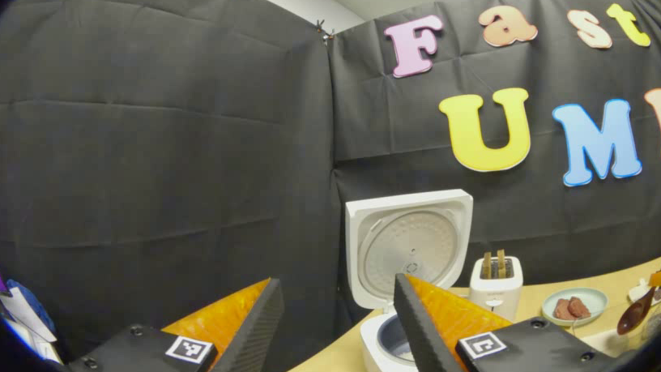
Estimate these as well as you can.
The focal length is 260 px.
So how far is the point at (273, 186) from the point at (161, 40)?
A) 1393 millimeters B) 736 millimeters
=> B
Which is further into the scene, the point at (258, 108) or the point at (196, 256)?
A) the point at (196, 256) B) the point at (258, 108)
=> B
Give the depth of the point at (273, 186) relative to the camera.
A) 141 millimeters B) 509 millimeters C) 268 millimeters D) 967 millimeters
=> D
How much distance separates the camera from the point at (239, 225)?
A) 1587 millimeters B) 835 millimeters
=> B
Which is more close to camera, the point at (298, 198) or the point at (454, 258)?
A) the point at (298, 198) B) the point at (454, 258)
=> B
How far is the point at (161, 40) from me, looking through this camera?
A) 1257 millimeters B) 124 millimeters C) 581 millimeters D) 268 millimeters
=> C
